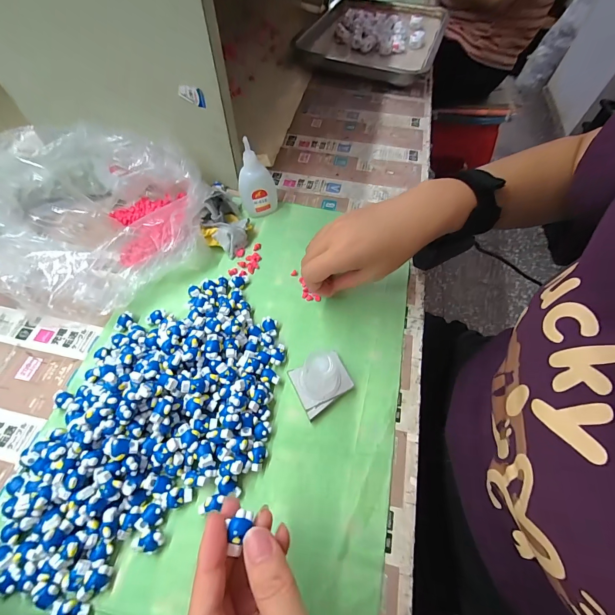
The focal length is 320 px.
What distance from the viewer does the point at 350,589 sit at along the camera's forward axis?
226 millimetres

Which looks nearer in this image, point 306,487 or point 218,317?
point 306,487

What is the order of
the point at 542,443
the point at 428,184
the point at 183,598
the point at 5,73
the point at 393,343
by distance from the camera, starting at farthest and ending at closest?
the point at 5,73 > the point at 393,343 > the point at 428,184 > the point at 183,598 > the point at 542,443

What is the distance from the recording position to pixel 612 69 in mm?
1275

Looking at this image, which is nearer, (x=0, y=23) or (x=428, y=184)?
(x=428, y=184)

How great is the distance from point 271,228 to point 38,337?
27.7 cm

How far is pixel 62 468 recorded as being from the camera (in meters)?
0.238

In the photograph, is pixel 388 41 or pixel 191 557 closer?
pixel 191 557

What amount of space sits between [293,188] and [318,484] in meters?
0.359

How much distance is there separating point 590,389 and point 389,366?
0.158 meters

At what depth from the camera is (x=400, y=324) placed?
336mm

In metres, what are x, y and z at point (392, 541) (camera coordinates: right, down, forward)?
(0.064, 0.176, 0.241)

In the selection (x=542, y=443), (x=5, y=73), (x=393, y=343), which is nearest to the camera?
(x=542, y=443)

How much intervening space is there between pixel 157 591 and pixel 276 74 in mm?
682

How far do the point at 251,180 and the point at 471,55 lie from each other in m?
0.645

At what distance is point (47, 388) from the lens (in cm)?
30.4

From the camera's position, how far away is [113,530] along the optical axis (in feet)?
0.761

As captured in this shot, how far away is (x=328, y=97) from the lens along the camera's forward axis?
0.568 meters

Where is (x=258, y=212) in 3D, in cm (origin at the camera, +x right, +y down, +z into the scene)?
(-6.2, -12.2, 41.1)

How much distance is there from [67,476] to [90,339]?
140 mm

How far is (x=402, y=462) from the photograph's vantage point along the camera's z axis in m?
0.268

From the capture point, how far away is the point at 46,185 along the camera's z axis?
0.398 metres

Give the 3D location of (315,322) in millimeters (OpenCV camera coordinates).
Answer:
(8, 15, 337)
